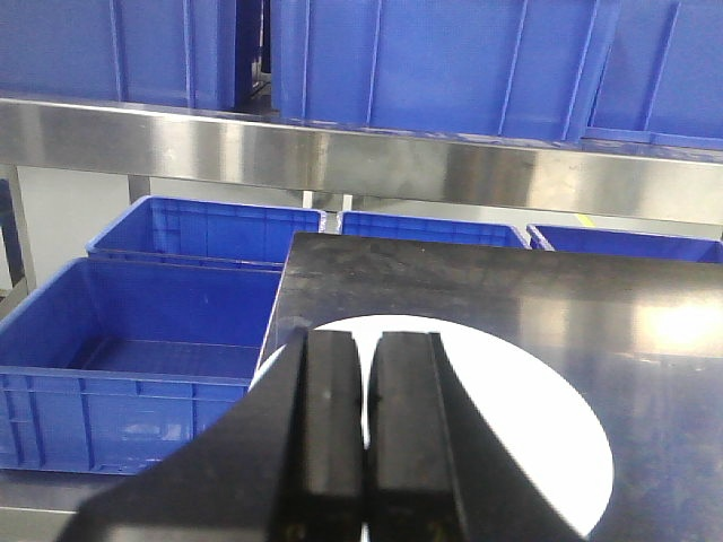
Tell me how much more distant the dark glossy tabletop seen at x=507, y=282 is than the spot at pixel x=591, y=512. Use m. Number only. -> 0.245
Give me the direct distance from the spot at pixel x=308, y=130 to the dark glossy tabletop seen at x=507, y=282. Use m. Number only. -> 0.218
How far from the camera would you say the spot at pixel x=99, y=417 is, in m? Number only. -> 0.735
